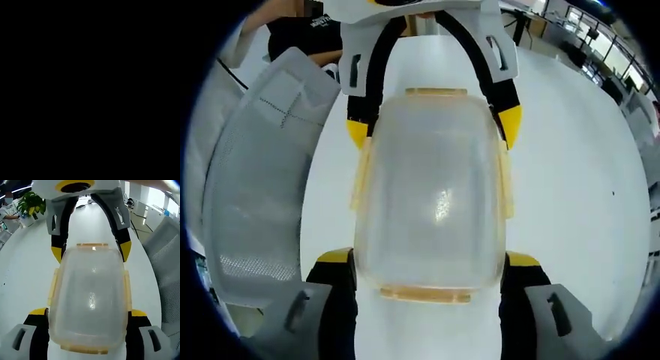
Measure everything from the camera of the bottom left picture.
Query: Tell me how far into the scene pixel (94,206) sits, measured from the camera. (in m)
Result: That's 0.551m.
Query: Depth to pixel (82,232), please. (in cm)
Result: Maybe 29.6cm.
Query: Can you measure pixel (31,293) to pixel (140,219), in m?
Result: Around 3.533m.
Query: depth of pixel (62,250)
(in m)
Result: I'd estimate 0.125m.
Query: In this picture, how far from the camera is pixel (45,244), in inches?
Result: I'd say 11.0in.
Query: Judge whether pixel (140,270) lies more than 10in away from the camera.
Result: no
